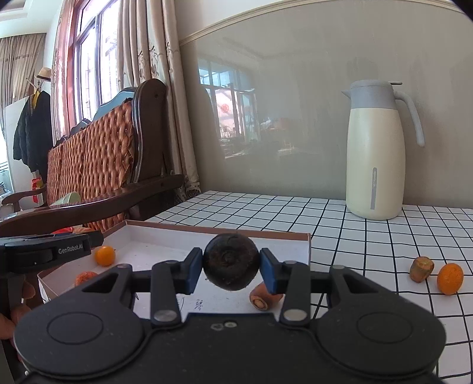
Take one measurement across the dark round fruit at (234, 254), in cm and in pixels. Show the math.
True size ≈ 3.6 cm
Edge pixels: (214, 284), (247, 237)
Apparent size = √((247 - 214)² + (284 - 237)²) = 57 px
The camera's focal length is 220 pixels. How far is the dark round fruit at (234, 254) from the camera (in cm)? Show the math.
Distance from the camera = focal length × true size / apparent size = 220 × 3.6 / 57 = 13.9 cm
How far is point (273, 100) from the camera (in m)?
0.552
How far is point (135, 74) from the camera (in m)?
0.688
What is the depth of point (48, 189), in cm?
136.3
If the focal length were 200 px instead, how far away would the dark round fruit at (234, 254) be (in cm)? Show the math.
Distance from the camera = focal length × true size / apparent size = 200 × 3.6 / 57 = 12.6 cm
